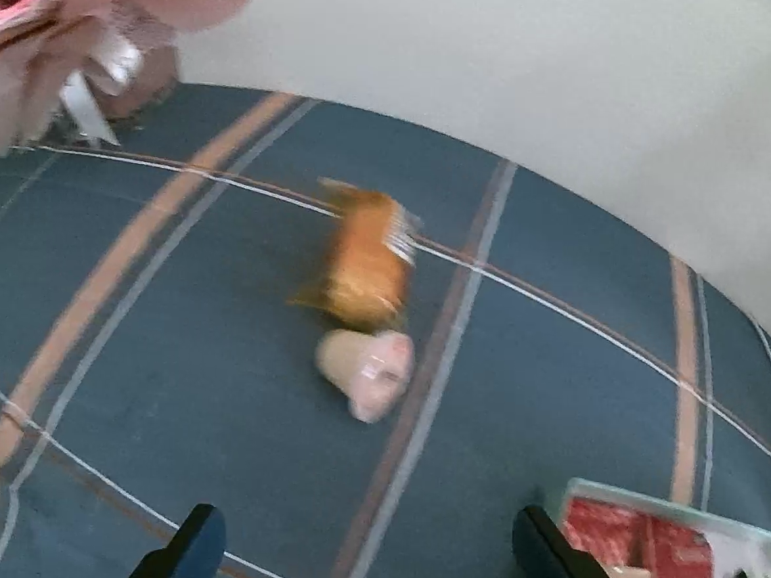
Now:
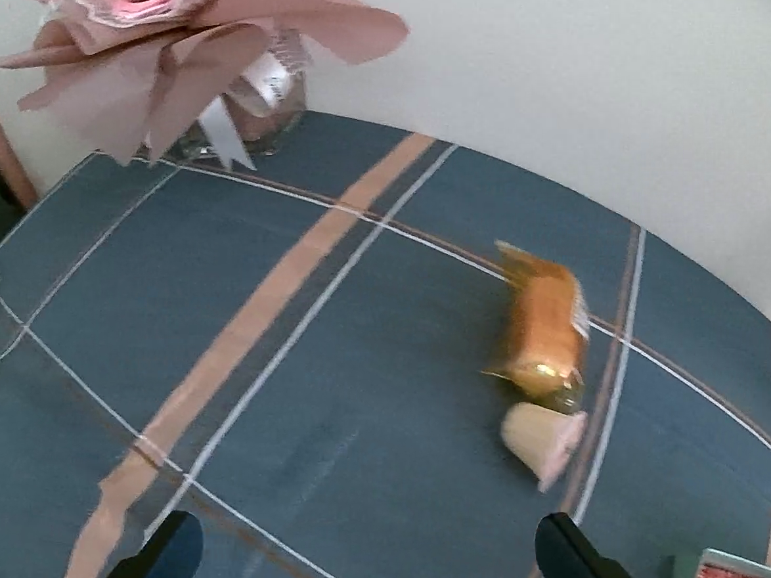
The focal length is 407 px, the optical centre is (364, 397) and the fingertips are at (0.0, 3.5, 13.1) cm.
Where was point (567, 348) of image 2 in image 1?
[383, 271]
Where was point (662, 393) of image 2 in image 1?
[522, 319]
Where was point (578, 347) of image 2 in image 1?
[399, 270]
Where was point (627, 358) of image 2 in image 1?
[478, 285]
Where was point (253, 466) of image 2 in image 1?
[93, 417]
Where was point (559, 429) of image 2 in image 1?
[365, 351]
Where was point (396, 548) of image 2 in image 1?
[217, 485]
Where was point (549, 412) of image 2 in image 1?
[360, 335]
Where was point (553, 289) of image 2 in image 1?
[371, 215]
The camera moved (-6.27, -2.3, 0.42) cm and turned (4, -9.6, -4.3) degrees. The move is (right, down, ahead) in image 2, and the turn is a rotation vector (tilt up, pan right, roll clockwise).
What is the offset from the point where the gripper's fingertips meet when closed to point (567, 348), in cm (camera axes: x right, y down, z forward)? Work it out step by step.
Same point in image 1: (383, 271)
Lens distortion: too large to triangulate
Depth ~ 20.0 cm
Right of the camera ~ 11.1 cm
Down from the camera ~ -2.7 cm
From the fingertips = (right, down, depth) - fingertips = (11.1, -2.7, 20.0) - (0.0, 3.5, 13.1) = (11.1, -6.2, 6.9) cm
Would closing now pinch that exact spot? no
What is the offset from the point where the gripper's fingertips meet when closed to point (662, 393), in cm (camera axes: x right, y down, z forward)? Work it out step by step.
Same point in image 1: (522, 319)
Lens distortion: too large to triangulate
Depth ~ 23.4 cm
Right of the camera ~ 21.4 cm
Down from the camera ~ -0.3 cm
From the fingertips = (right, down, depth) - fingertips = (21.4, -0.3, 23.4) - (0.0, 3.5, 13.1) = (21.4, -3.8, 10.3) cm
Would closing now pinch that exact spot? no
